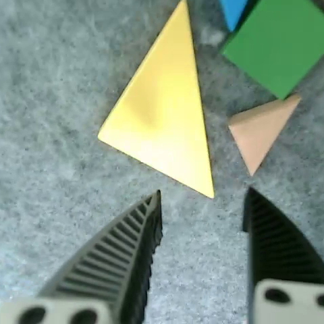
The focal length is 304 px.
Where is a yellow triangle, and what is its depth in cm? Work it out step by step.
Location: (165, 119)
Edges: (110, 111), (201, 98)
Apparent size = sqrt((201 - 110)^2 + (111 - 98)^2) = 92 px
Actual size ≈ 4.1 cm
Depth = focal length * actual size / apparent size = 304 * 4.1 / 92 = 13.5 cm
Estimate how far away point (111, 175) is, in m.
0.159
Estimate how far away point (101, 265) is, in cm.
8.7
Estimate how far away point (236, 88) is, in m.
0.143
